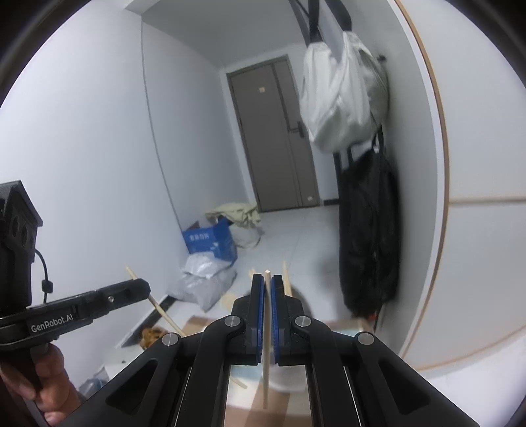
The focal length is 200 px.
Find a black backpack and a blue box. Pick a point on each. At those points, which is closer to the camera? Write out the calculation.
Black backpack: at (370, 215), depth ~ 39.9 cm
Blue box: at (214, 239), depth ~ 140.3 cm
Compare the depths: 39.9 < 140.3
Closer to the camera: black backpack
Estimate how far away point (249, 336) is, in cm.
7.4
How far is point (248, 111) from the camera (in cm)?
228.4
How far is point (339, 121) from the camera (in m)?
0.317
